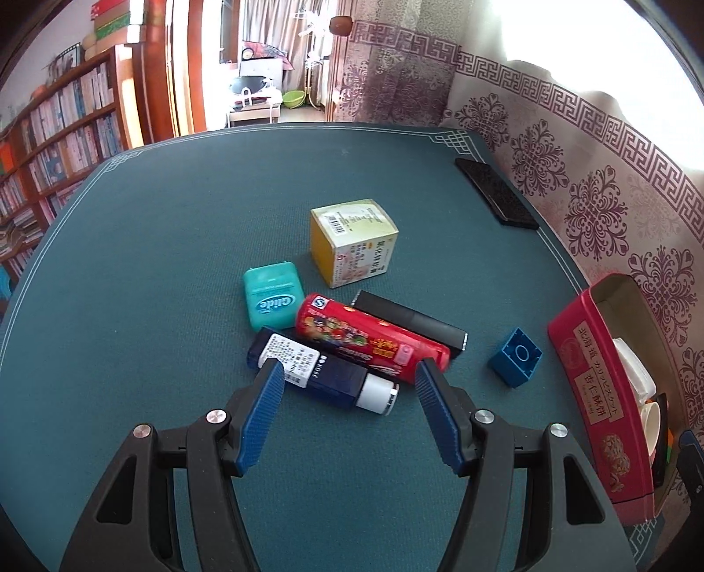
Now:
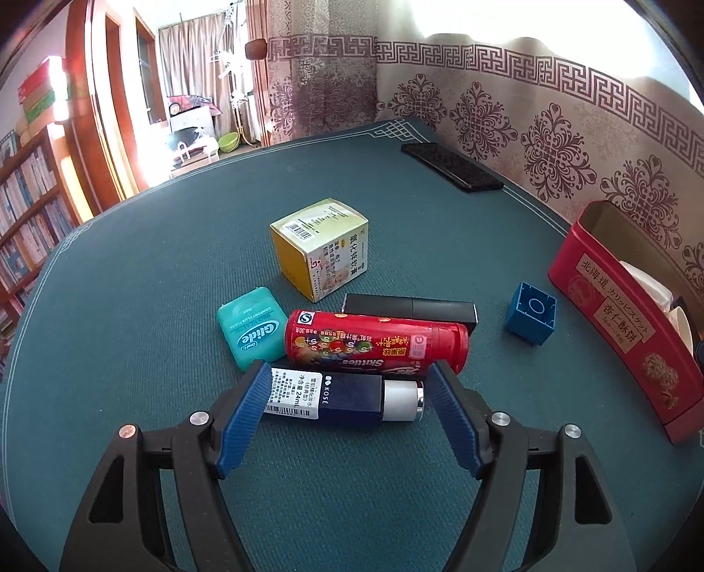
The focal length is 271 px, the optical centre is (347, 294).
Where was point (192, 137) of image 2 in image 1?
[258, 85]
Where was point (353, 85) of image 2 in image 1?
[427, 86]
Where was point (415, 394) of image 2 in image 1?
[388, 393]
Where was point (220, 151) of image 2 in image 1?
[283, 105]
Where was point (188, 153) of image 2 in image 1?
[251, 99]
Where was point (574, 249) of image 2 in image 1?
[577, 313]
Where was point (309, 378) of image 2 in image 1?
[308, 352]
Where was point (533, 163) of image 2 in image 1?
[573, 215]
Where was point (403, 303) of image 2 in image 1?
[404, 313]
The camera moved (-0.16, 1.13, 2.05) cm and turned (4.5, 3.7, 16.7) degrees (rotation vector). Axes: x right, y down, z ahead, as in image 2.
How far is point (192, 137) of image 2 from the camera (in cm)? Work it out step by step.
Match in image 1: (258, 85)
Lens distortion: too large to triangulate
Depth by eye ~ 211.9 cm
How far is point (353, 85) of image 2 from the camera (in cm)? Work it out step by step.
Match in image 1: (427, 86)
Lens distortion: too large to triangulate
Depth by eye ~ 40.3 cm
